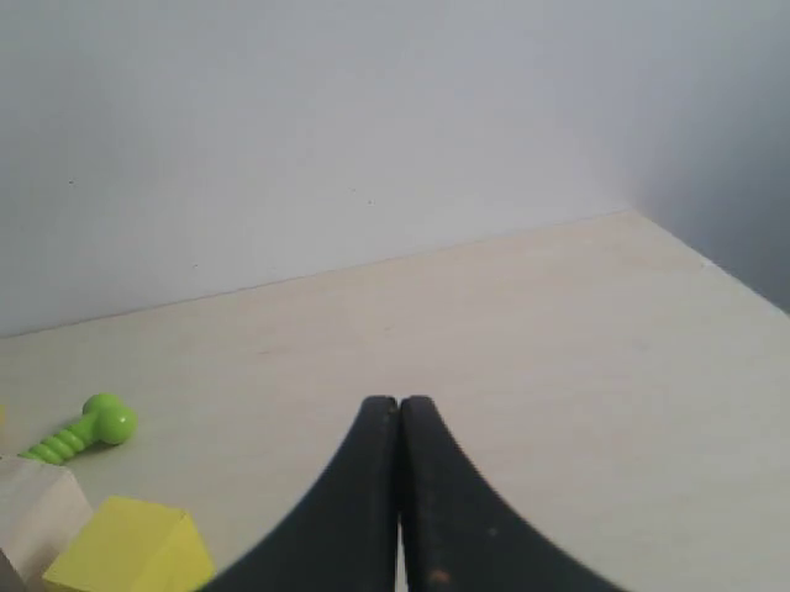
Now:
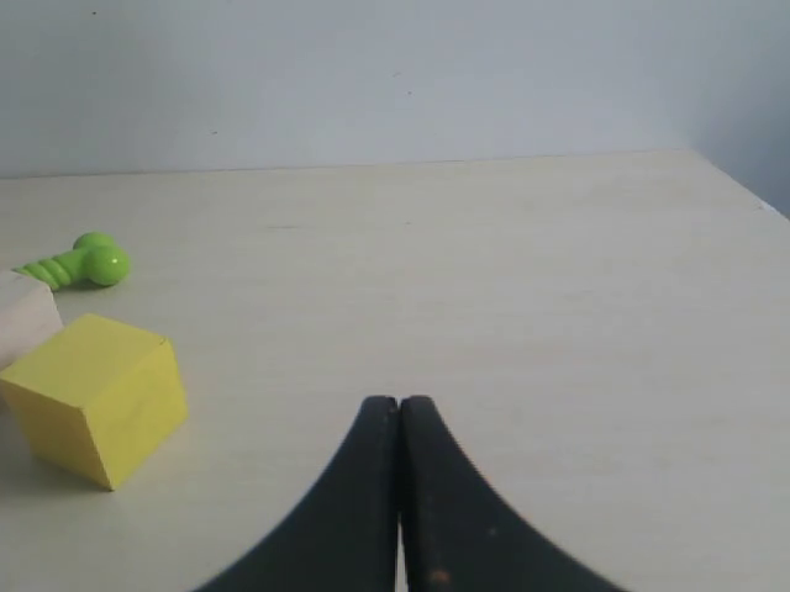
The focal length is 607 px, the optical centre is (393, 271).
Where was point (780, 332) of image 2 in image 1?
[731, 397]
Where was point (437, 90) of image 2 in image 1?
[395, 196]
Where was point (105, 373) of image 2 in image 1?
[137, 559]
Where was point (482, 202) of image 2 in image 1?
[451, 296]
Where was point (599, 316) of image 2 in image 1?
[569, 405]
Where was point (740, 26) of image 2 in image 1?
[655, 101]
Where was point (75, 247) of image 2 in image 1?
[85, 411]
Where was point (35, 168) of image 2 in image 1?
[31, 323]
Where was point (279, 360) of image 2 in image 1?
[288, 499]
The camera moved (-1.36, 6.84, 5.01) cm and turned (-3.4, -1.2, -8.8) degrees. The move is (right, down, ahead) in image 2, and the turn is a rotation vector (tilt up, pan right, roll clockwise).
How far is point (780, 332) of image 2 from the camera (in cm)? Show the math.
Match in image 1: (731, 397)
Lens distortion: small
With the camera's turn undone = (731, 397) rotated by (3.4, 1.2, 8.8) degrees = (723, 412)
Shift in y = 412 − 332 = 80 px
Pixels from centre = 412 − 271 = 141 px
Depth = (focal length × move down − pixels from centre × move ahead) / shift = (607 × 6.84 − 141 × 5.01) / 80 = (4151.88 − 706.41) / 80 = 3445.47 / 80 = 43.1 cm
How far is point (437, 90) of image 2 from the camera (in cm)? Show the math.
Match in image 1: (395, 196)
Lens distortion: small
With the camera's turn undone = (395, 196) rotated by (3.4, 1.2, 8.8) degrees = (422, 161)
Shift in y = 161 − 90 = 71 px
Pixels from centre = 161 − 271 = -110 px
Depth = (focal length × move down − pixels from centre × move ahead) / shift = (607 × 6.84 − (-110) × 5.01) / 71 = (4151.88 − (-551.1)) / 71 = 4702.98 / 71 = 66.2 cm
